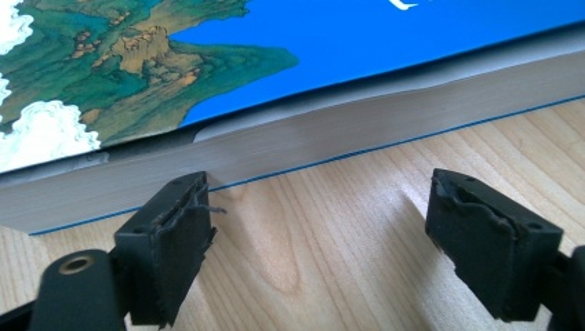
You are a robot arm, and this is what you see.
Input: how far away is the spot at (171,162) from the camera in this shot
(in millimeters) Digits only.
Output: 77
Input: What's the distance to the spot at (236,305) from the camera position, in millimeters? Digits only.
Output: 94
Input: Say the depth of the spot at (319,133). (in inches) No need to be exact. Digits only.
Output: 4
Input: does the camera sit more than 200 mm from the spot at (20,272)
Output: no
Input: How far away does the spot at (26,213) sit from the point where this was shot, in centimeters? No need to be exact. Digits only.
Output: 9
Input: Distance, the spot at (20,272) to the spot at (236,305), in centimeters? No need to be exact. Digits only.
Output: 7
